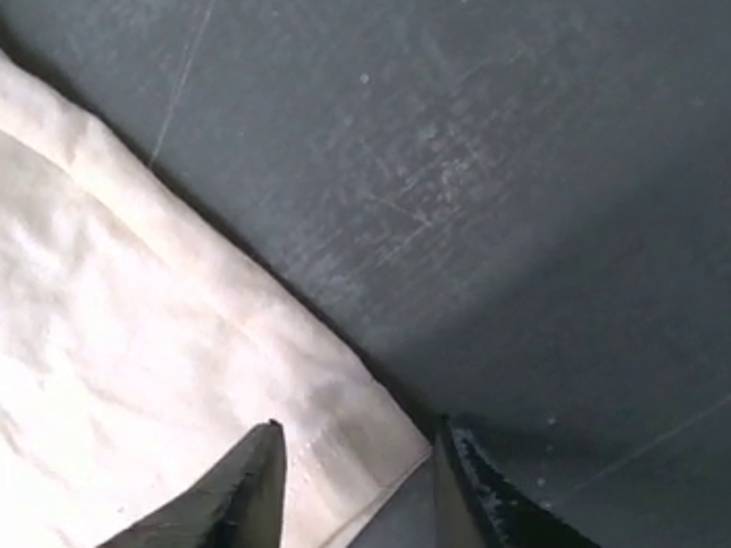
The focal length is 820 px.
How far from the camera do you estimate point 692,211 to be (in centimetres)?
12.3

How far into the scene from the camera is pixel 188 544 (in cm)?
8.7

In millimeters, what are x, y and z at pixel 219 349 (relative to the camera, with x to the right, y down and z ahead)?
(-29, 15, 163)

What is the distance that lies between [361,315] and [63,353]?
0.073 metres

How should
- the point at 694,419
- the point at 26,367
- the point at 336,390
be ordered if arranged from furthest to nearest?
1. the point at 26,367
2. the point at 336,390
3. the point at 694,419

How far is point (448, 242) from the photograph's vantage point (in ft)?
0.457

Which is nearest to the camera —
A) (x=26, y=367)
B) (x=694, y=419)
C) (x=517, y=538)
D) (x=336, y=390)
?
(x=517, y=538)

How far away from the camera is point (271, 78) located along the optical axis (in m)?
0.145

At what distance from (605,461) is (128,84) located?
11.1 centimetres

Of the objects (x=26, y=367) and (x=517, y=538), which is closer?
(x=517, y=538)

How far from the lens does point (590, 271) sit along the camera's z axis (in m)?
0.131

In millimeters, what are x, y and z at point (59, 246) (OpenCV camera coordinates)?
(-64, -6, 173)

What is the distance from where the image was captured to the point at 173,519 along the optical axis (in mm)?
95

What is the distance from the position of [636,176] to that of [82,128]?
10.5 centimetres

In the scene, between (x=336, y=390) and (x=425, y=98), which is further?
(x=336, y=390)

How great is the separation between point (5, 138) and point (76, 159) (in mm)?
18

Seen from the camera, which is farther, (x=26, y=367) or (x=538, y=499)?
(x=26, y=367)

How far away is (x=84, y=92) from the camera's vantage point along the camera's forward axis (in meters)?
0.161

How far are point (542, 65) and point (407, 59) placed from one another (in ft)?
0.072

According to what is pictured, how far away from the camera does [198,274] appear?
0.526ft

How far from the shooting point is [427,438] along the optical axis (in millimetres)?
150

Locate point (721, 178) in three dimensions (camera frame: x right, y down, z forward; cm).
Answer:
(5.3, -1.4, 12.0)
